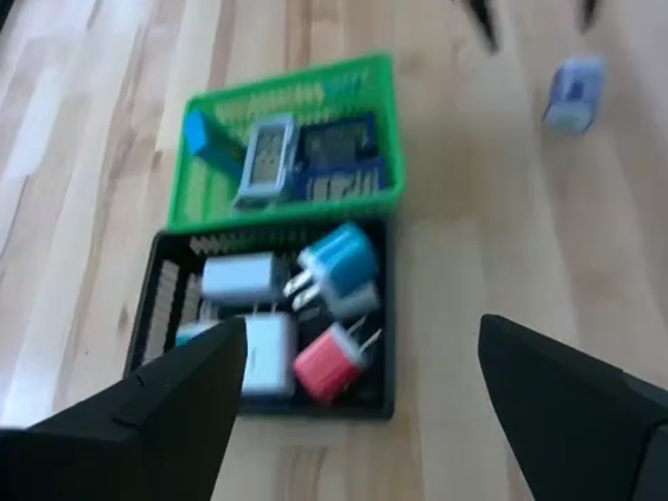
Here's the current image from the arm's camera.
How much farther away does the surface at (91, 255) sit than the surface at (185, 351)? approx. 11.2 inches
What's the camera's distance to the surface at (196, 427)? approx. 3.0 inches
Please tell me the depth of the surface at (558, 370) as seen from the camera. approx. 3.0 inches
